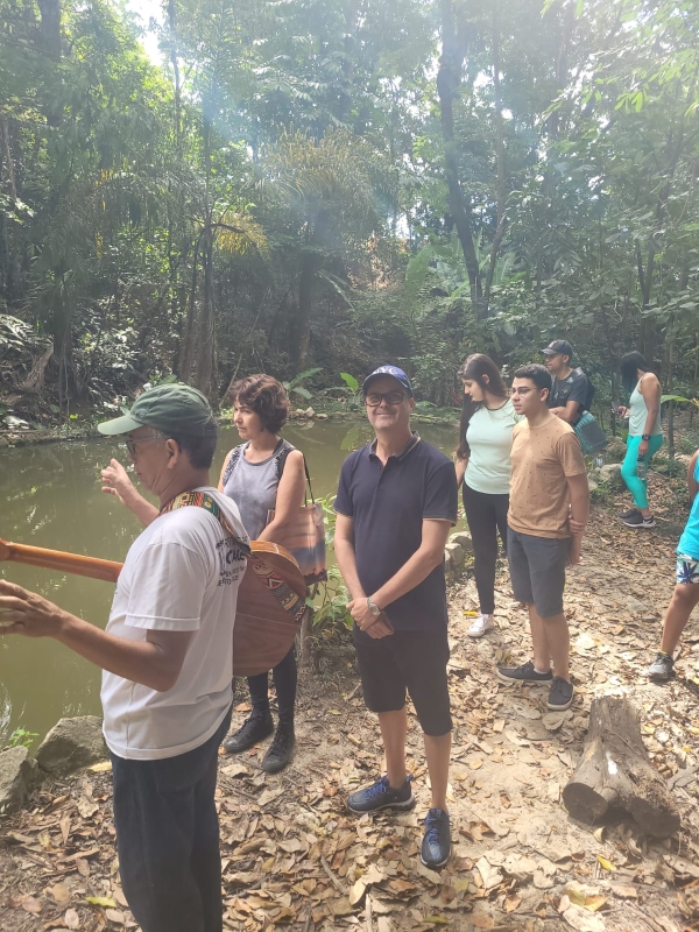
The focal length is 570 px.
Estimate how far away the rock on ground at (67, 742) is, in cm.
269.7
